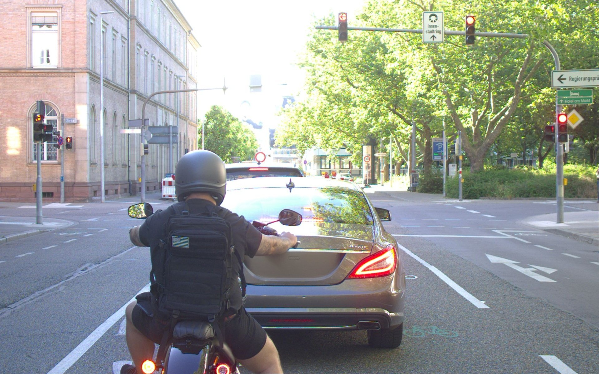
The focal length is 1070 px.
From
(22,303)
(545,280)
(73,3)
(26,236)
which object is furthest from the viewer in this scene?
(73,3)

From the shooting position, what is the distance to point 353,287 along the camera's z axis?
8.00 m

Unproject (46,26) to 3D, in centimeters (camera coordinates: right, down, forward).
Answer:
(-1149, -714, 4882)

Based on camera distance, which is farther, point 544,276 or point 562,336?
point 544,276

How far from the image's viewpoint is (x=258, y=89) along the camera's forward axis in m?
51.7

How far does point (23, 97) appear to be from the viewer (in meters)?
48.3

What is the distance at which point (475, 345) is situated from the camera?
9330 millimetres

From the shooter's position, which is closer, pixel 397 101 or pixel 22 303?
pixel 22 303

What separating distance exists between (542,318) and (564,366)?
2.76 meters

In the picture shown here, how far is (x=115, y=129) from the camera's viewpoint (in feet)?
177

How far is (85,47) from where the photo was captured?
48.2 metres

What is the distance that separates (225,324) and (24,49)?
1790 inches

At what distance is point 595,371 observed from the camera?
825 cm

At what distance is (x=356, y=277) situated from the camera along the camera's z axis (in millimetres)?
7958

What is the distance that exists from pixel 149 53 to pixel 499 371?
56897mm

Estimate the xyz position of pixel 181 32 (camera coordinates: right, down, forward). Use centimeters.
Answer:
(-867, -1118, 7975)

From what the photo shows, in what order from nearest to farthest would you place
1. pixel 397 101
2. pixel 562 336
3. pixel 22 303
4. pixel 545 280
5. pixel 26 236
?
pixel 562 336 → pixel 22 303 → pixel 545 280 → pixel 26 236 → pixel 397 101

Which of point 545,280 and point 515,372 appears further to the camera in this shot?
point 545,280

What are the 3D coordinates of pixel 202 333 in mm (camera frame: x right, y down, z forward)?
(-434, 680, 4880)

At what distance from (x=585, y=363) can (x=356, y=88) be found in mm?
68852

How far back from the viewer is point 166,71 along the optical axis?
232ft

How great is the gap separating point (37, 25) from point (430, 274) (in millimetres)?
36570

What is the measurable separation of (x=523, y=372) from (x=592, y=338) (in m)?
1.95
